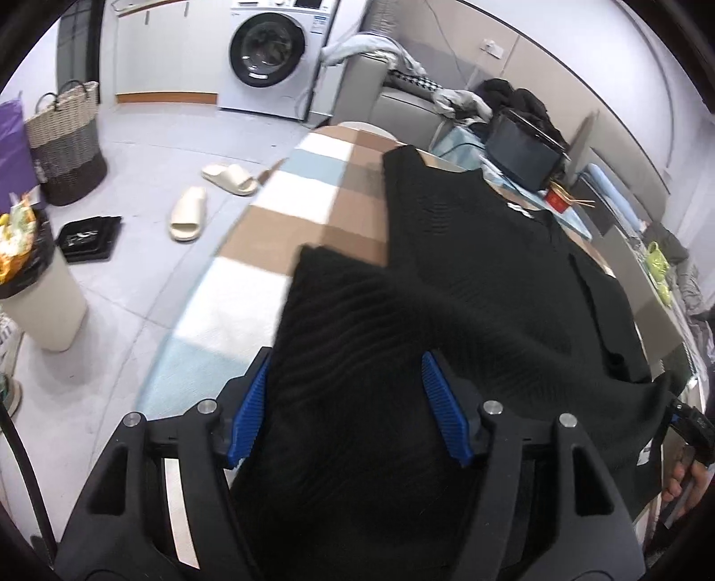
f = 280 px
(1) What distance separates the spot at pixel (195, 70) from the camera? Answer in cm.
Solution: about 124.0 cm
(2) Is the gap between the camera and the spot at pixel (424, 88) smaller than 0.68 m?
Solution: no
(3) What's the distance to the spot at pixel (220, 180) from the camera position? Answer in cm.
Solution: about 97.7 cm
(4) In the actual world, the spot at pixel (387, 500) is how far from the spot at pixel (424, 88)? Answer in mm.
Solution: about 1653 mm
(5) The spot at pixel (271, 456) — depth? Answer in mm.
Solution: about 91 mm
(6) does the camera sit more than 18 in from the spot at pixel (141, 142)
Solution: yes
